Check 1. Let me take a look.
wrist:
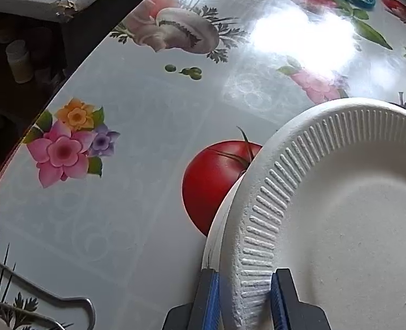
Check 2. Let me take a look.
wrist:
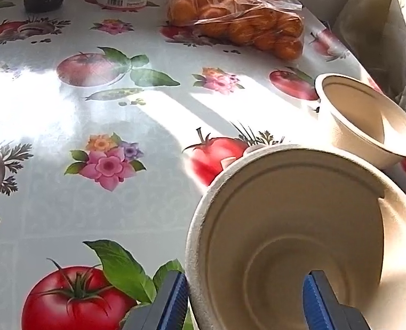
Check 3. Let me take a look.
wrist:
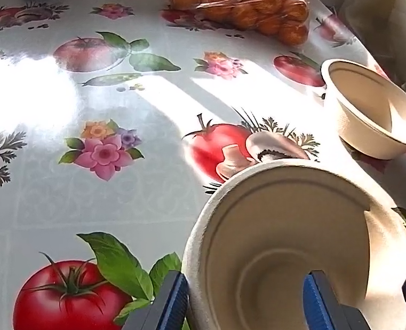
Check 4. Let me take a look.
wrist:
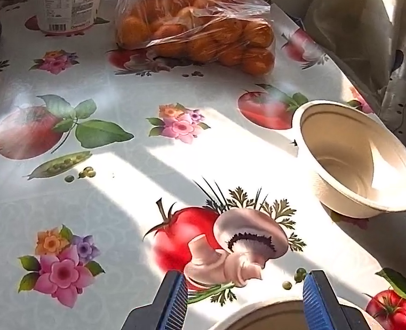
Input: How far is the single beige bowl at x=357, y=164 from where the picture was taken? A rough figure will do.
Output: Close to 306 mm.
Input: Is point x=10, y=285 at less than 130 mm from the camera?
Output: No.
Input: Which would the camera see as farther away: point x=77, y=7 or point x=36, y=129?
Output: Point x=77, y=7 is further away.
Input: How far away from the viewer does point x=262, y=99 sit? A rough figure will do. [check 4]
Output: Roughly 365 mm.
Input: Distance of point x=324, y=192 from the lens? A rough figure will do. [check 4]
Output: 245 mm from the camera.
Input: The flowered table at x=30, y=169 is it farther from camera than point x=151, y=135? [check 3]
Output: No.
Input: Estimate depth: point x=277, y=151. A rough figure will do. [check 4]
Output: It's roughly 309 mm from the lens.
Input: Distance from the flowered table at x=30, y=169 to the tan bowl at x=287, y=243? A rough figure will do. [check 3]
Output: Around 174 mm.
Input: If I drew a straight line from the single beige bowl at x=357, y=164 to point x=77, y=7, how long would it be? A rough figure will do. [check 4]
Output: About 387 mm apart.
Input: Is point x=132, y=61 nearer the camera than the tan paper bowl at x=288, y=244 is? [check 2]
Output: No.
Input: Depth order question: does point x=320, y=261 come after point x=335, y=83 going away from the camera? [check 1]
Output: No.
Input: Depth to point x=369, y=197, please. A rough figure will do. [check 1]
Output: It's roughly 150 mm from the lens.
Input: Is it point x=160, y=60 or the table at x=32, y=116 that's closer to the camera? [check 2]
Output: The table at x=32, y=116 is closest.
